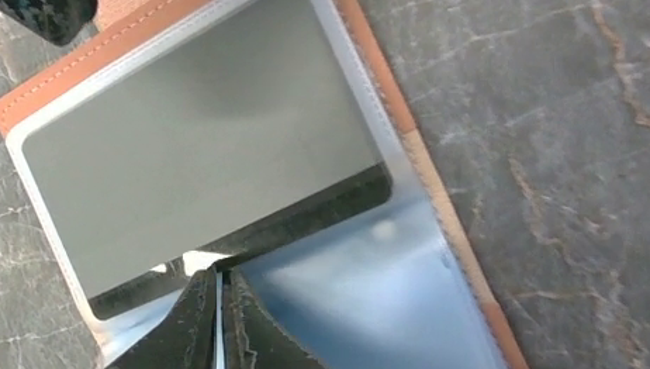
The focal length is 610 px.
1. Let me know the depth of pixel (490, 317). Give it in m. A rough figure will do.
I'd estimate 0.15m.
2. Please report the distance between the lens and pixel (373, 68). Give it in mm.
Its depth is about 147mm.
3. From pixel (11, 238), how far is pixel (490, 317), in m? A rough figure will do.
It's about 0.14m.
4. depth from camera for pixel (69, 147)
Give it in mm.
Looks like 159mm.
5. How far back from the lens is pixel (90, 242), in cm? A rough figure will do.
It's roughly 16cm from the lens.
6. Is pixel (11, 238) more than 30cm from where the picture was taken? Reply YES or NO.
NO.
